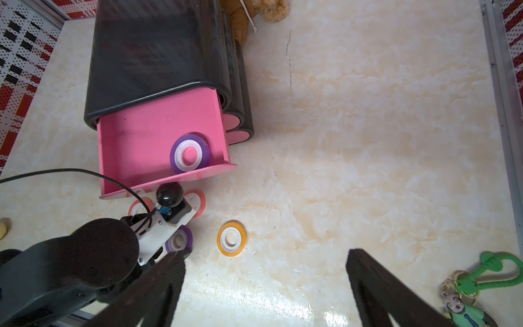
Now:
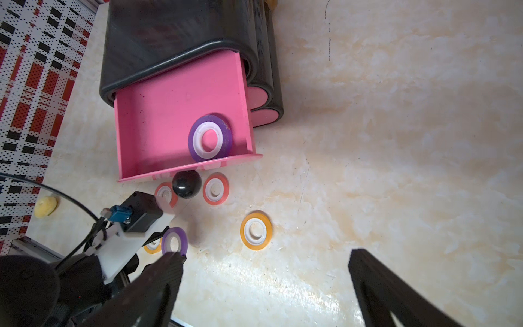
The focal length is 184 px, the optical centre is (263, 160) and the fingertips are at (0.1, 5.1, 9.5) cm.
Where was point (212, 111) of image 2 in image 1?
[191, 131]
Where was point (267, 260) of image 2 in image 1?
[242, 264]
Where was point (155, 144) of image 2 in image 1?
[136, 161]
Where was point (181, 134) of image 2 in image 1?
[163, 151]
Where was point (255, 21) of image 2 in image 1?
[228, 61]
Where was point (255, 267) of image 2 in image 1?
[231, 272]
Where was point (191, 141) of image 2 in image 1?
[173, 156]
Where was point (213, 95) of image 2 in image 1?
[193, 118]
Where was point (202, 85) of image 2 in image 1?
[183, 109]
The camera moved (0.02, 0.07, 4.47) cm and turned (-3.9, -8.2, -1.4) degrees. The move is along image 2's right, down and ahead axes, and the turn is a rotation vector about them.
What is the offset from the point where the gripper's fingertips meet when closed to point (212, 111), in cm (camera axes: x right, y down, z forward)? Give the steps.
Same point in image 1: (191, 131)
Lens distortion: small, but non-square pixels can throw off triangulation
Estimated depth ≈ 22.4 cm
Right of the camera ≈ -6.2 cm
Down from the camera ≈ -5.6 cm
Offset = (right, down, depth) - fingertips = (-6.2, -5.6, 22.4) - (0.1, 5.1, 9.5) = (-6.3, -10.7, 12.9) cm
Is that point where the fingertips would close? no
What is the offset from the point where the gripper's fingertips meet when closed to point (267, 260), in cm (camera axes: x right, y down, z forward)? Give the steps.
Same point in image 1: (242, 264)
Lens distortion: small
With the camera's turn undone = (242, 264) rotated by (3.9, 8.2, 1.4) degrees = (266, 247)
Shift in y = 247 - 260 = -13 px
Pixels from centre = 247 - 160 = 87 px
Depth = (focal length * move down - pixels from centre * move ahead) / shift = (184 * 0.07 - 87 * 4.47) / (-13) = (12.88 - 388.89) / (-13) = -376.01 / (-13) = 28.9 cm
Right of the camera ≈ 0.7 cm
Down from the camera ≈ 14.6 cm
Offset = (right, down, depth) - fingertips = (0.7, 14.6, 28.9) - (0.1, 5.1, 9.5) = (0.6, 9.5, 19.4) cm
Is that point where the fingertips would close? no
